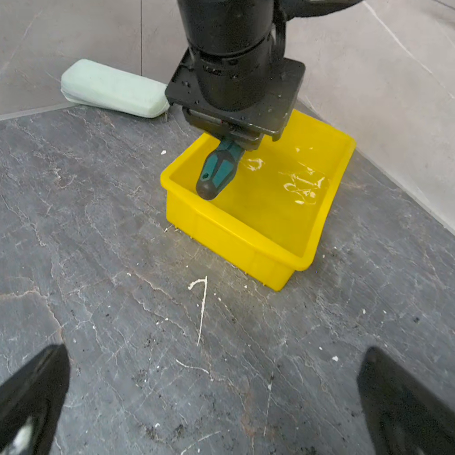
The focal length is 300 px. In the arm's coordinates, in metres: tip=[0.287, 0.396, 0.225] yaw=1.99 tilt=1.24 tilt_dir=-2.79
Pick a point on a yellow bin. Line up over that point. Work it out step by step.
Yellow bin: at (254, 242)
Going straight down, the gripper lands at: (170, 441)
Offset right in the image ≈ 0.062 m
Offset up in the image ≈ 0.135 m
Image right, in the arm's axes = (cos(yaw), sin(yaw)) = (cos(1.99), sin(1.99)) = (-0.407, 0.913)
Image up, in the arm's axes = (-sin(yaw), cos(yaw)) = (-0.913, -0.407)
Move = offset right · image right + offset up · image up = 0.062 · (-0.407, 0.913) + 0.135 · (-0.913, -0.407) = (-0.148, 0.002) m
New position = tip + move = (0.287, 0.396) + (-0.148, 0.002) = (0.139, 0.398) m
Length of the move = √((-0.148)² + 0.002²) = 0.148 m
Already lined up (within 0.02 m)? 0.148 ≥ 0.02, so no
